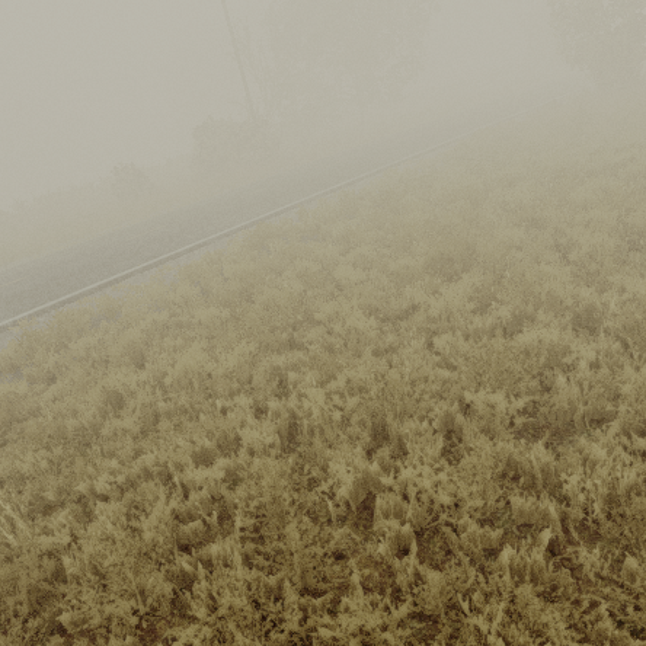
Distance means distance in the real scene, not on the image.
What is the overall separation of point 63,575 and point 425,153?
20162 mm

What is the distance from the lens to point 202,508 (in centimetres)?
435

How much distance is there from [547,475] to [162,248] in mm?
12133

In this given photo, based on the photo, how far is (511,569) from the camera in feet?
10.8

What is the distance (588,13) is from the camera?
24844mm

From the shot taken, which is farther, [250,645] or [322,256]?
[322,256]

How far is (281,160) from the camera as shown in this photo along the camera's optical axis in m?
28.8

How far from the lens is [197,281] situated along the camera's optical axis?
10.5 metres

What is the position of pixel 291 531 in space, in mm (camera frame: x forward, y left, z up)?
(3373, 237, -1521)

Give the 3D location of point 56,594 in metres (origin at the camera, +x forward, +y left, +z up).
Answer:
(3.52, 2.13, -2.17)

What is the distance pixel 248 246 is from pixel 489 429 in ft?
27.0

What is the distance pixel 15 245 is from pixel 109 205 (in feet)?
21.2

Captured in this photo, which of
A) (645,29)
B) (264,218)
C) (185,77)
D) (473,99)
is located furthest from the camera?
(185,77)

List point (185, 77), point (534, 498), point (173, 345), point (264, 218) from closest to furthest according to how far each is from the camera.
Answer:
point (534, 498) → point (173, 345) → point (264, 218) → point (185, 77)

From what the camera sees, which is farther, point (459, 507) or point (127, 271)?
point (127, 271)

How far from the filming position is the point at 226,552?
3.71 metres

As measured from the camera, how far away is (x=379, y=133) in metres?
32.6

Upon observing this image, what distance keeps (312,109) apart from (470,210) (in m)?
29.1

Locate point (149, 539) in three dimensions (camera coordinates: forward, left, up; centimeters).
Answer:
(348, 135, -167)

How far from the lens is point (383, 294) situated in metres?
7.89

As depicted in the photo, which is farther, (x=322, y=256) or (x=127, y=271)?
(x=127, y=271)

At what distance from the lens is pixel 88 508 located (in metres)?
4.74
